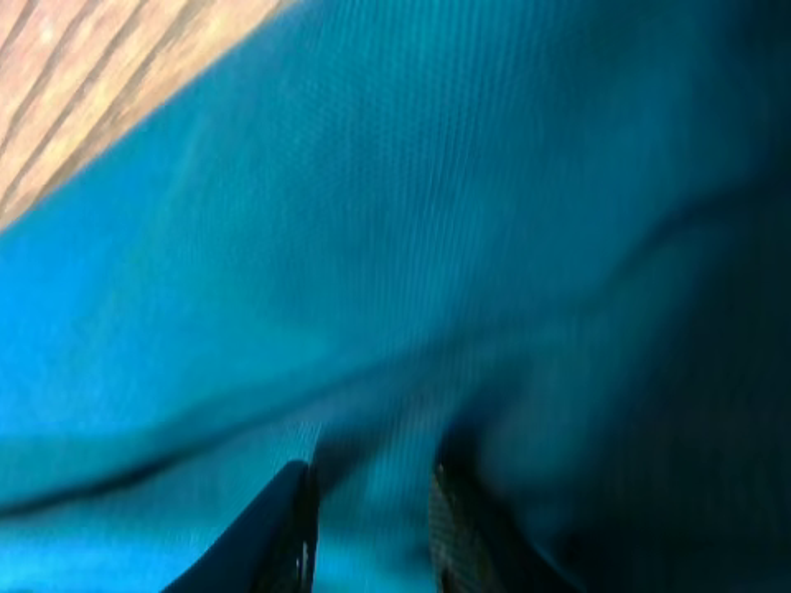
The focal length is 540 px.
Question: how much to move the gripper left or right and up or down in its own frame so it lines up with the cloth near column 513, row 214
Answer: 22 mm right and 48 mm up.

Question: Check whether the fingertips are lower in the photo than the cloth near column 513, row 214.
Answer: Yes.

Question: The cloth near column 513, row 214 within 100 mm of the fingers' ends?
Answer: Yes.

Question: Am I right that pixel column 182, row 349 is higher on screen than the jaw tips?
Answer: Yes.

